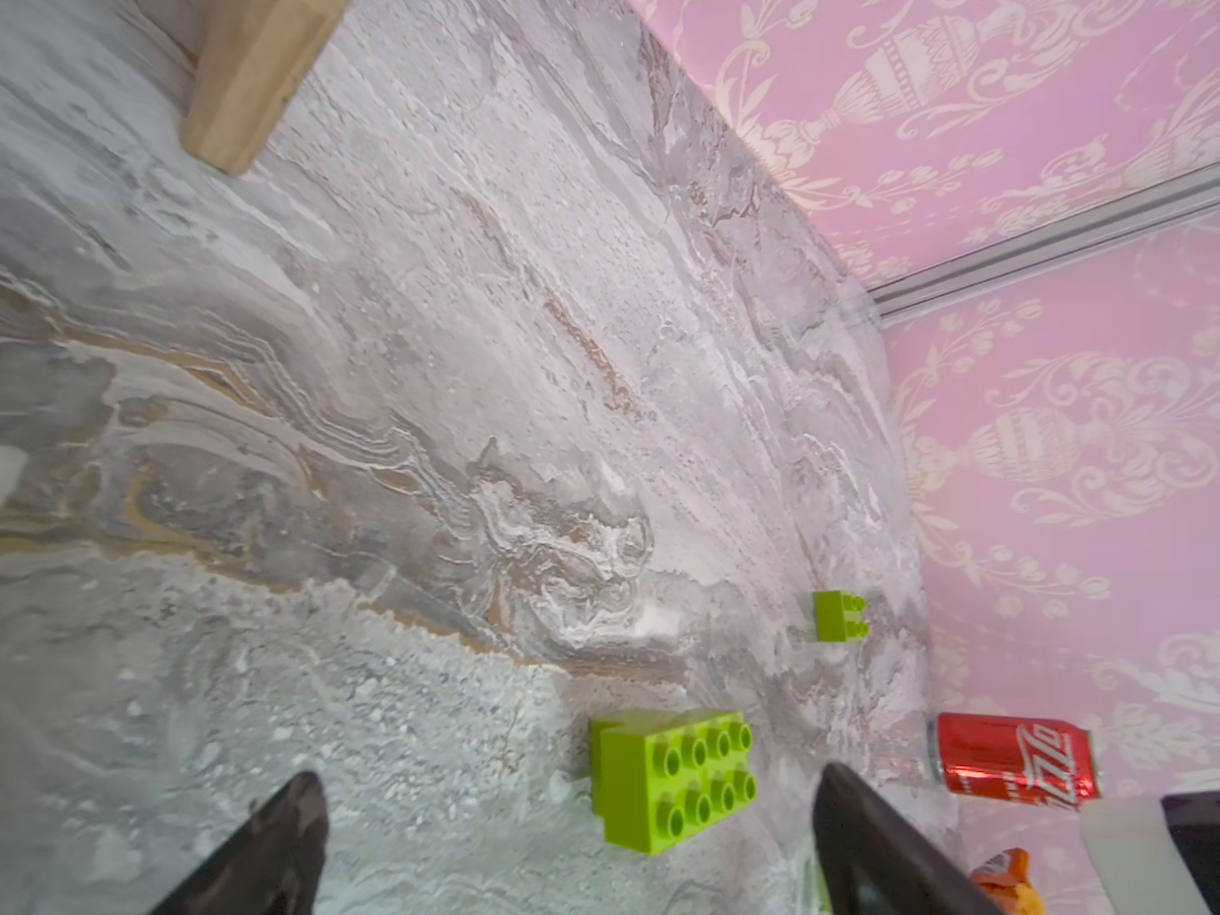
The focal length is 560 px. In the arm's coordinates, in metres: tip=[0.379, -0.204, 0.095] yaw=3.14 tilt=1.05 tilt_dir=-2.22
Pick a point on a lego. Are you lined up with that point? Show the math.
Lego: at (671, 763)
Going straight down, the gripper lands at: (353, 745)
Offset right in the picture ≈ 0.090 m
Offset up in the picture ≈ -0.011 m
Picture right, in the arm's axes = (cos(yaw), sin(yaw)) = (cos(3.14), sin(3.14)) = (-1.000, 0.002)
Picture up, in the arm's axes = (-sin(yaw), cos(yaw)) = (-0.002, -1.000)
Move = offset right × picture right + offset up × picture up = 0.090 × (-1.000, 0.002) + (-0.011) × (-0.002, -1.000) = (-0.090, 0.011) m
New position = tip + move = (0.379, -0.204) + (-0.090, 0.011) = (0.289, -0.193) m
Distance to move = √((-0.090)² + 0.011²) = 0.091 m
Lined up (within 0.02 m)? 0.091 ≥ 0.02, so no
